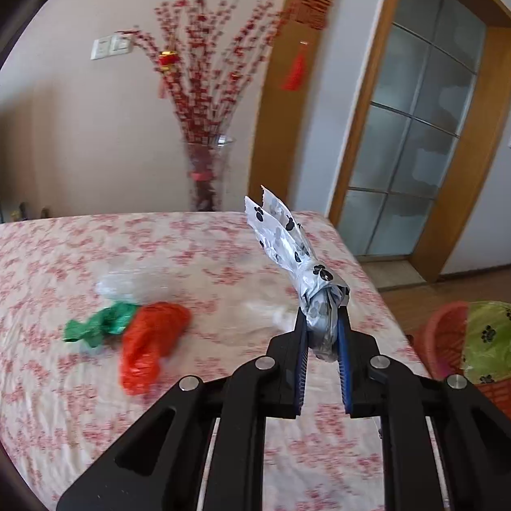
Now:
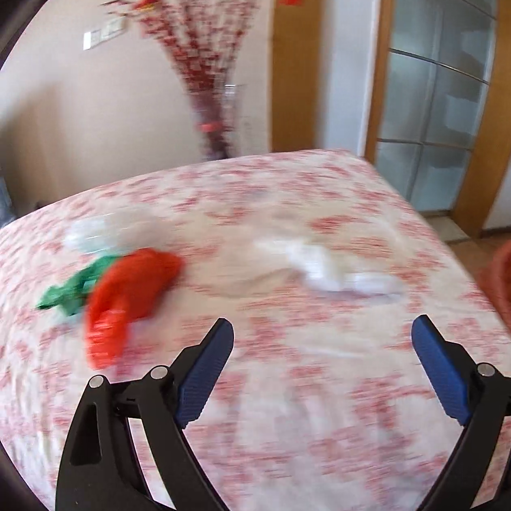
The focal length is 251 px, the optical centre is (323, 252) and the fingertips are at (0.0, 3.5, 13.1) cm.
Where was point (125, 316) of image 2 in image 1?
[159, 357]
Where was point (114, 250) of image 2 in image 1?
[134, 300]
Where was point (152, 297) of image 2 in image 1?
[172, 342]
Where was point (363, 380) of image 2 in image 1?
[322, 405]
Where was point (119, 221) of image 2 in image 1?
[145, 281]
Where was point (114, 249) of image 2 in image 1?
[135, 300]
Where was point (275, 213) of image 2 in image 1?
[260, 278]
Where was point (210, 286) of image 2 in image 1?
[214, 335]
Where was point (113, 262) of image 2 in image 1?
[136, 311]
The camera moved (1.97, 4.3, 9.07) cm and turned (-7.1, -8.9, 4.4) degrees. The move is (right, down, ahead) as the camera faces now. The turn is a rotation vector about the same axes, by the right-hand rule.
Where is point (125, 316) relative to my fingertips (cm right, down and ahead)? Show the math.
Same point in image 1: (159, 357)
Lens distortion: too large to triangulate
Estimated depth: about 13.2 cm
Right of the camera: about -14.0 cm
Down from the camera: about 4.5 cm
Offset = (right, down, depth) - fingertips = (-14.0, 4.5, 13.2) - (0.0, 3.5, 13.1) = (-14.0, 1.0, 0.1) cm
Between the fingers? no
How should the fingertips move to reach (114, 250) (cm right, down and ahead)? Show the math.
Same point in image 1: (134, 300)
Lens distortion: too large to triangulate
Estimated depth: about 16.5 cm
Right of the camera: about -18.7 cm
Down from the camera: about -0.2 cm
Offset = (right, down, depth) - fingertips = (-18.7, -0.2, 16.5) - (0.0, 3.5, 13.1) = (-18.7, -3.7, 3.4) cm
Between the fingers? no
